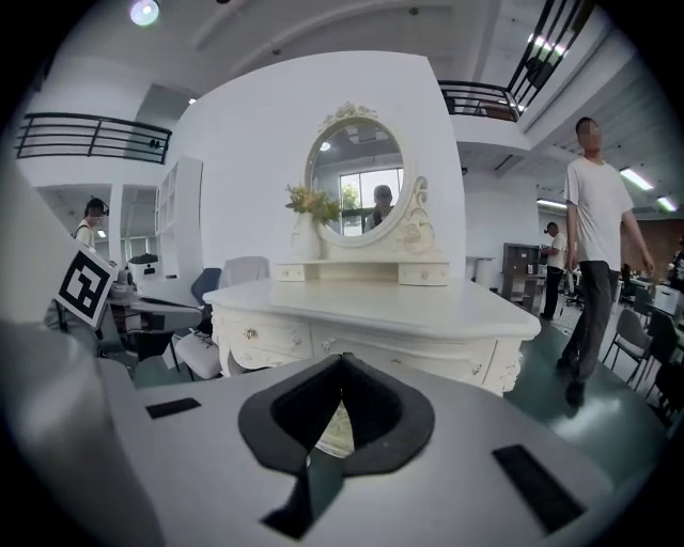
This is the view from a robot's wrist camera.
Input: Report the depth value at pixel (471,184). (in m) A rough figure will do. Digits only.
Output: 2.53
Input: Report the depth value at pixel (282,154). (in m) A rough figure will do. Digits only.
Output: 0.74
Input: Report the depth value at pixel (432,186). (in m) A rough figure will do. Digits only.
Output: 0.55
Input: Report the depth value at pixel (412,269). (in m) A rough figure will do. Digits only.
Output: 0.51
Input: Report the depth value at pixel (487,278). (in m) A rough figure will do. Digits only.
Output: 2.66
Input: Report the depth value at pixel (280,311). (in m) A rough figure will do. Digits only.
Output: 0.36
